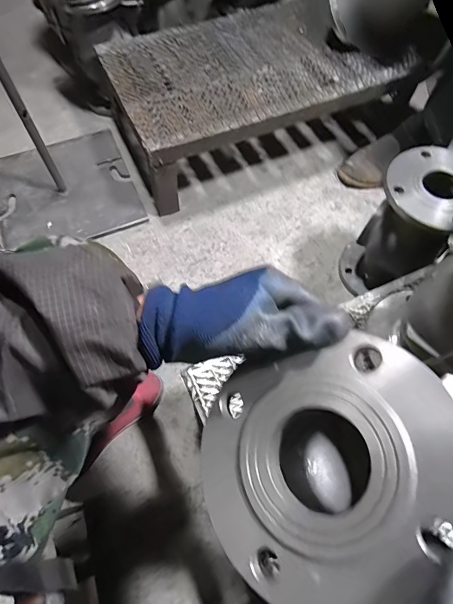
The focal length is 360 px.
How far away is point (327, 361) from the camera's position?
248 millimetres

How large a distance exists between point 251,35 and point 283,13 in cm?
14.3

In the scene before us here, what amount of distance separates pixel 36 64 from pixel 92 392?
1.329 meters

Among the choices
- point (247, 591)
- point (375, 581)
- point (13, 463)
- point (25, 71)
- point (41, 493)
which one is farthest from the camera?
point (25, 71)

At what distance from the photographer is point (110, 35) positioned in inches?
35.62

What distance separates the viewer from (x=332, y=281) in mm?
825

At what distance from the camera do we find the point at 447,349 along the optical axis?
0.401m

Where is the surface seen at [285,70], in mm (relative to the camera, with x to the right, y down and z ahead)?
(132, -525, 841)

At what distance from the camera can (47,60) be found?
114.5 cm

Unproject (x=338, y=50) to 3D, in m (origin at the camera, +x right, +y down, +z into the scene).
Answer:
(0.264, -0.589, 0.874)

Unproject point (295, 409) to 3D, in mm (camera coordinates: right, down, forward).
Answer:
(47, 74, 246)

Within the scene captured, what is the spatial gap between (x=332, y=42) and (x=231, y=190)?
40.9 centimetres

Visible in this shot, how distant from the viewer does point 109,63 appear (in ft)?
2.749

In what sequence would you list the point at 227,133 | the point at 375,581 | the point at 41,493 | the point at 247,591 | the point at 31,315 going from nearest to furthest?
the point at 375,581
the point at 31,315
the point at 41,493
the point at 247,591
the point at 227,133

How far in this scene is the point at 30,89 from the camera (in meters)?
1.152

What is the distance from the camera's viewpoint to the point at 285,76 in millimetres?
829

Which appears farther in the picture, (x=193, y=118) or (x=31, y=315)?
(x=193, y=118)

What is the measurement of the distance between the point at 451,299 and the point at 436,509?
0.253 meters

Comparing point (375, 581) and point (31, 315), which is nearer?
point (375, 581)

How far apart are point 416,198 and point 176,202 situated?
1.737 ft

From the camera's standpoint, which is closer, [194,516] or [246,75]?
[194,516]

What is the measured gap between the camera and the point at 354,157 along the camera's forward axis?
0.931 meters

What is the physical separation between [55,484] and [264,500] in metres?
0.226
